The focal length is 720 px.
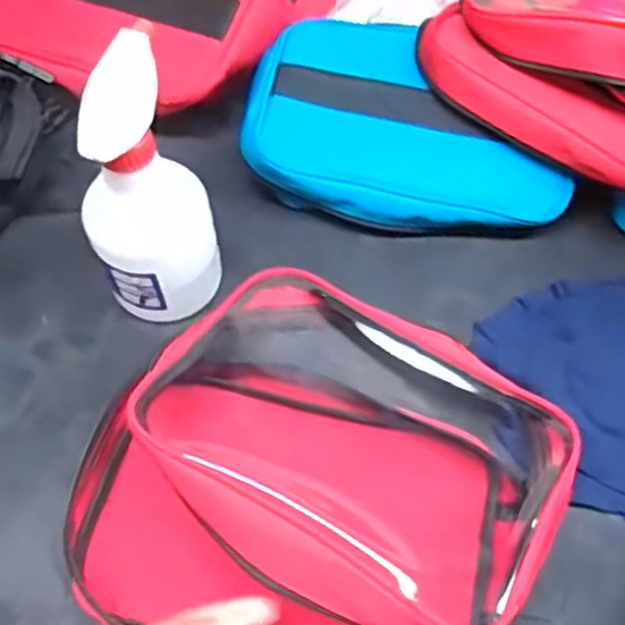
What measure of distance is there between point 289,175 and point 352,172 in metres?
0.046

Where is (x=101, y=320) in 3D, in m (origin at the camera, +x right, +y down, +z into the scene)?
(-0.149, 0.006, 0.525)

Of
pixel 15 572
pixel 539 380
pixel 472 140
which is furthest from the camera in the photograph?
pixel 472 140

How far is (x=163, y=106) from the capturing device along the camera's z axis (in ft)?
1.813

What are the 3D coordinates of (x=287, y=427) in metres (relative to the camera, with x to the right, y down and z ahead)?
(-0.016, 0.074, 0.466)

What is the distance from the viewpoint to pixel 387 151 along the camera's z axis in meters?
0.537

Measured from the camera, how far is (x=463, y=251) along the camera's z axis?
0.558 metres

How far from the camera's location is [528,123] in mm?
520

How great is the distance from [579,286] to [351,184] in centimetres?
18.6

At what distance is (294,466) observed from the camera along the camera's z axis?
0.459 meters

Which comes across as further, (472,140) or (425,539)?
(472,140)

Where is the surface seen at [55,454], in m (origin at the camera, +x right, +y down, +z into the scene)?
(-0.166, 0.092, 0.481)

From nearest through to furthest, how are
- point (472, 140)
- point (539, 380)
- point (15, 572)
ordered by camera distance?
point (15, 572) < point (539, 380) < point (472, 140)

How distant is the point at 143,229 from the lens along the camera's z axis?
462 mm

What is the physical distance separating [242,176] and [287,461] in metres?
0.246

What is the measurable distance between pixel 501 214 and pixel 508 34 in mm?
129

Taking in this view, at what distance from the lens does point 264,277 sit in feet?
1.584

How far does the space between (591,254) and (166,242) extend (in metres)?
0.317

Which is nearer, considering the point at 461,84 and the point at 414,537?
the point at 414,537

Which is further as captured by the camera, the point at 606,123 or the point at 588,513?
the point at 606,123

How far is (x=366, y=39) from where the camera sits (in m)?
0.611

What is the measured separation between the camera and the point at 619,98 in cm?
49.6

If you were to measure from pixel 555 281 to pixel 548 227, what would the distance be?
5.3 centimetres
